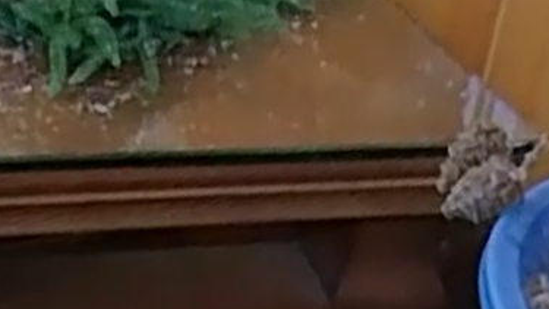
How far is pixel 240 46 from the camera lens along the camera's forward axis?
0.783 meters

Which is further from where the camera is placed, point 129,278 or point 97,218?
point 129,278

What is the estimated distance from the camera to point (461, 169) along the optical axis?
0.498m

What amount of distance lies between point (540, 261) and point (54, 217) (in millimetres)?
302

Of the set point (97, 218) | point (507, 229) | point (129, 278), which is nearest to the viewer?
point (507, 229)

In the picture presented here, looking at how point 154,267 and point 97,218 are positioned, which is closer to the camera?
point 97,218

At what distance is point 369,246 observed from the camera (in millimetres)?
768

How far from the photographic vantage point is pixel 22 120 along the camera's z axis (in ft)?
2.165

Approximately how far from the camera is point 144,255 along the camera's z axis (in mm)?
806

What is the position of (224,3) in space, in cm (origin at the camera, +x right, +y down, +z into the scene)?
(-3.5, -10.7, 78.8)

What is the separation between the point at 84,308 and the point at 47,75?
0.533 ft

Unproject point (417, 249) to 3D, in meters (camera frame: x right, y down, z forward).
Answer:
(0.098, 0.065, 0.773)

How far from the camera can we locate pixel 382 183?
0.721 meters

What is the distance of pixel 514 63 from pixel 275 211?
10.48 inches

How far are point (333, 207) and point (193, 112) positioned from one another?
0.368 feet

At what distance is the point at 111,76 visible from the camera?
709 millimetres

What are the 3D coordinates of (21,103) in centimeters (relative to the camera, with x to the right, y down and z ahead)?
(-15.5, -3.1, 67.1)

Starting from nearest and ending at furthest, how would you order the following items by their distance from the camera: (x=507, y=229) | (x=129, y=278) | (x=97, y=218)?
1. (x=507, y=229)
2. (x=97, y=218)
3. (x=129, y=278)

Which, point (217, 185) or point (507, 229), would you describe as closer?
point (507, 229)

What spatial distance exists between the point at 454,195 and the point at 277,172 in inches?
7.98

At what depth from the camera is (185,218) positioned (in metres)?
0.693

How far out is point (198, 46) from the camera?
76.8 centimetres

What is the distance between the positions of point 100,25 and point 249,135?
0.117m
